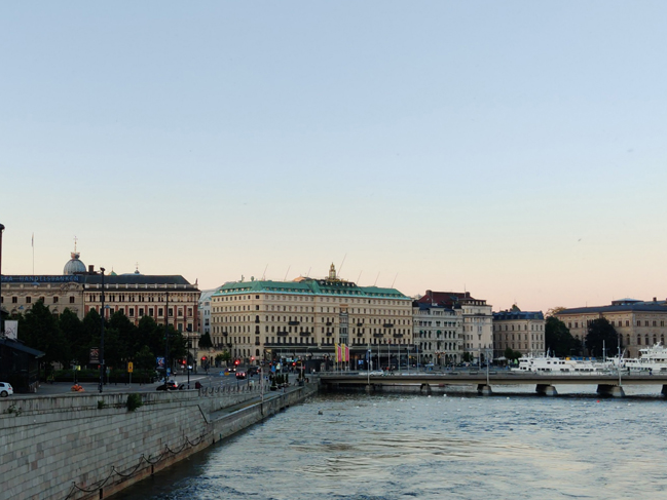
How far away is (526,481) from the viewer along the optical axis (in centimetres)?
5250

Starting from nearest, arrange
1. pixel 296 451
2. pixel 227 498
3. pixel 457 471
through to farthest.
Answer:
pixel 227 498 → pixel 457 471 → pixel 296 451

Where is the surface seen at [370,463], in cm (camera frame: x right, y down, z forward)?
(247, 1440, 5991)

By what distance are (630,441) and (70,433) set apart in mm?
52098

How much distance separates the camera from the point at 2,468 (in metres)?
29.6

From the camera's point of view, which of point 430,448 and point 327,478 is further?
point 430,448

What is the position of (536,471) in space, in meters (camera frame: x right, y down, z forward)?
(12.71, 13.93, 56.45)

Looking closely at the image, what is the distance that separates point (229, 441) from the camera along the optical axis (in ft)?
235

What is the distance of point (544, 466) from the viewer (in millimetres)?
58862

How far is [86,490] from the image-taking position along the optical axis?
39293 mm

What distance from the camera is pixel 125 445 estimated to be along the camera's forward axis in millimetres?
45687

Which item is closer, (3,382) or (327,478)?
(327,478)

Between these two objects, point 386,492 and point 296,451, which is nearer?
point 386,492

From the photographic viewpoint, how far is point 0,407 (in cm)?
2991

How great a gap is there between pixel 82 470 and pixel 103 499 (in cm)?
354

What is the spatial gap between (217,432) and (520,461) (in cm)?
2344

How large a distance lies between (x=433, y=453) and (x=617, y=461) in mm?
12683

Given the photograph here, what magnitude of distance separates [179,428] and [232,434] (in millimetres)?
18056

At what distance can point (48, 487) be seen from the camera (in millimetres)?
34458

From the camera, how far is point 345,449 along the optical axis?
68149 millimetres

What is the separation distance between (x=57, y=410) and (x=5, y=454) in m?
5.89

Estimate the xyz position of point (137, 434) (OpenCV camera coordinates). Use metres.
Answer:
(-10.78, 10.17, 48.07)

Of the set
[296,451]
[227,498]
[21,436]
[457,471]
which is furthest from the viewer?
[296,451]
